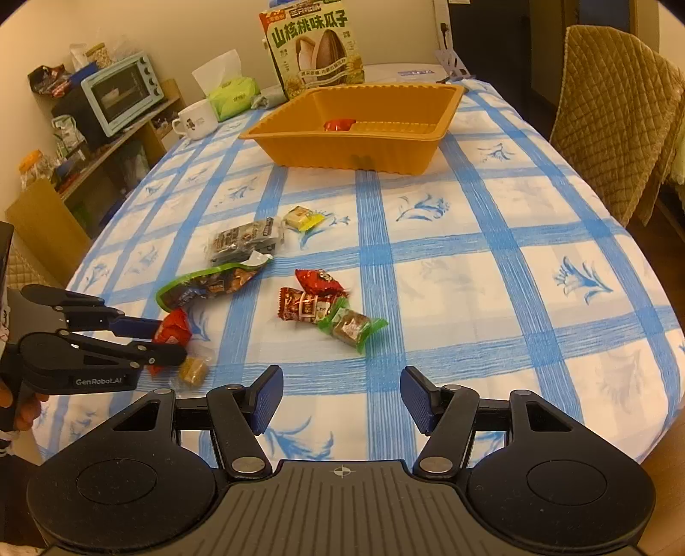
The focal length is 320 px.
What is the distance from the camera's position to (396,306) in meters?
0.24

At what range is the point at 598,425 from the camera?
147 mm

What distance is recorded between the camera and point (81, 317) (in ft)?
0.67

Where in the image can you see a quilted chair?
(607, 128)

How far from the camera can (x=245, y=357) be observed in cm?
23.9

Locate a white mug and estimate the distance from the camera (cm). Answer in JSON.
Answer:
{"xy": [196, 121], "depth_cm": 60.6}

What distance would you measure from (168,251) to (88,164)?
88.7 centimetres

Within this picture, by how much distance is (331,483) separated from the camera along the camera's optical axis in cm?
5.2

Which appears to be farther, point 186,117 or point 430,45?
point 430,45

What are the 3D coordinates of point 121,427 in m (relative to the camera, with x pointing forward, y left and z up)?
(0.063, 0.057, -0.034)

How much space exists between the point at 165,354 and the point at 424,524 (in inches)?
9.25

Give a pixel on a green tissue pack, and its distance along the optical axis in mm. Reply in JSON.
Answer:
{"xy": [233, 95], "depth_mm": 672}

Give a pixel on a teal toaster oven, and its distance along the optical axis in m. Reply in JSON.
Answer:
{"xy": [122, 92], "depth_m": 0.923}

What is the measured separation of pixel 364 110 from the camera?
1.524 ft

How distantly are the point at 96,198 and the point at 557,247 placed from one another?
64.81 inches

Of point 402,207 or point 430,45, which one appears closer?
point 402,207

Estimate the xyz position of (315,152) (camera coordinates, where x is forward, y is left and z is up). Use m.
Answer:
(0.372, 0.033, 0.179)

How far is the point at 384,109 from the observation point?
1.469ft

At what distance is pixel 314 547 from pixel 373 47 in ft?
4.78

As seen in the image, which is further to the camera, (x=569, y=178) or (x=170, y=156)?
(x=170, y=156)

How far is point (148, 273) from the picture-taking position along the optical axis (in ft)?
1.13
